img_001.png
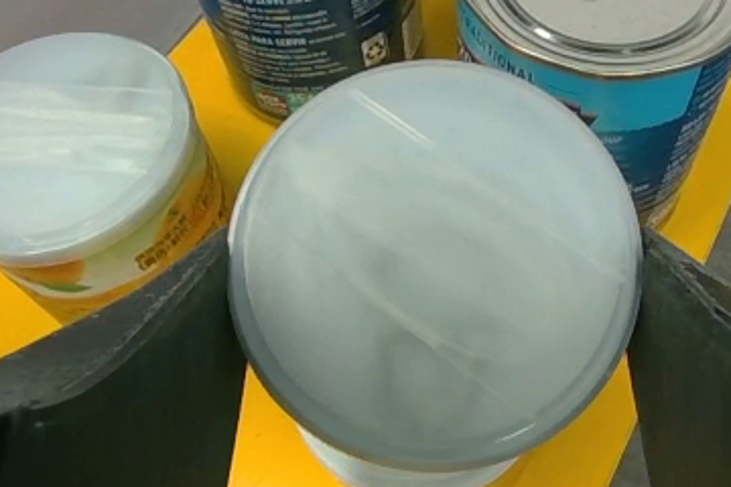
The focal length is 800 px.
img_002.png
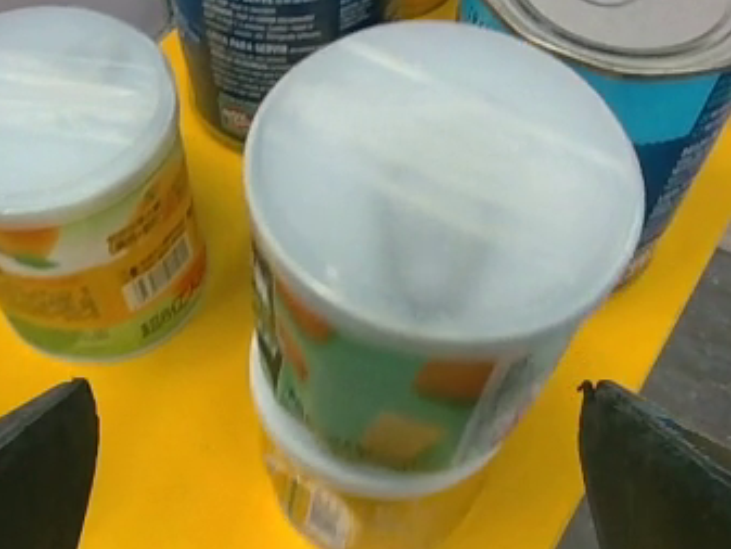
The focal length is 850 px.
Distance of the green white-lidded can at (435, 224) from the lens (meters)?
0.136 m
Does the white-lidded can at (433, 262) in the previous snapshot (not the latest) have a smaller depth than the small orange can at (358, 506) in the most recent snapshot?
Yes
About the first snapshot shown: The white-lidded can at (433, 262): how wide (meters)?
0.067 m
